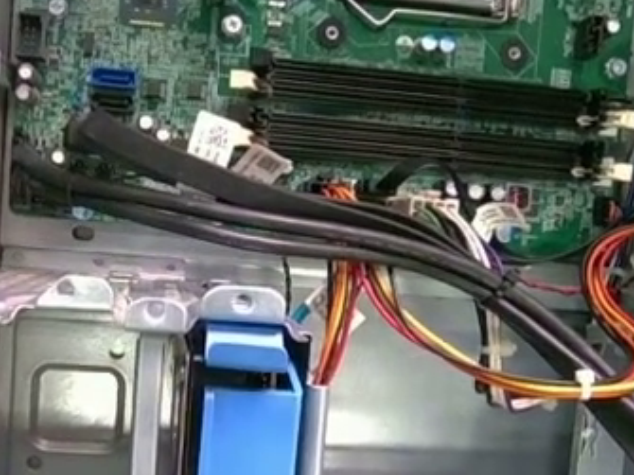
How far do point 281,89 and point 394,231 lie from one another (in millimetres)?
81

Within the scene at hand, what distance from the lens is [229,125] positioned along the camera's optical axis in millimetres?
223

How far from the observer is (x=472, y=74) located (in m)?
0.31

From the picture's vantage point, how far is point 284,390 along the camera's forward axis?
0.521 feet

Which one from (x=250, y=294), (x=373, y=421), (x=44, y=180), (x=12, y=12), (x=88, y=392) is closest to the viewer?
(x=250, y=294)

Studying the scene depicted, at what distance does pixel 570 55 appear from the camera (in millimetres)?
322

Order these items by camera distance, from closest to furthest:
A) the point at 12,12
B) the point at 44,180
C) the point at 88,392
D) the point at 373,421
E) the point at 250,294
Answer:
1. the point at 250,294
2. the point at 44,180
3. the point at 12,12
4. the point at 88,392
5. the point at 373,421

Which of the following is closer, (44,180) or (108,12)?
(44,180)

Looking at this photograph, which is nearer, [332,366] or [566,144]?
[332,366]

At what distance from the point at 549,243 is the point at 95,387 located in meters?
0.20

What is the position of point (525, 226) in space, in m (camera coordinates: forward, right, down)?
(0.318, 0.084, -0.004)

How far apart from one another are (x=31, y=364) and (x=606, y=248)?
23.0cm

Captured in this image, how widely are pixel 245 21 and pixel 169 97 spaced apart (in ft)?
0.14

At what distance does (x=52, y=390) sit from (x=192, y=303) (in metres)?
0.17

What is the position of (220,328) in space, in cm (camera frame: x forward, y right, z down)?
(15.3, -2.0, 1.9)

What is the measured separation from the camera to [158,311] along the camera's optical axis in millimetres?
149

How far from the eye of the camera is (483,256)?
264 millimetres

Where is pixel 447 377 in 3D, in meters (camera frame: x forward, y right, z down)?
(0.332, 0.056, 0.062)

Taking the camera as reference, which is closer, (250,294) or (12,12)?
(250,294)

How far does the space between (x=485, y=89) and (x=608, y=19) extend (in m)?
0.06

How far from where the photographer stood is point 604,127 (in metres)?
0.31

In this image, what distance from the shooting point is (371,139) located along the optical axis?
0.30 meters

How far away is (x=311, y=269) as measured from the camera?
280 millimetres
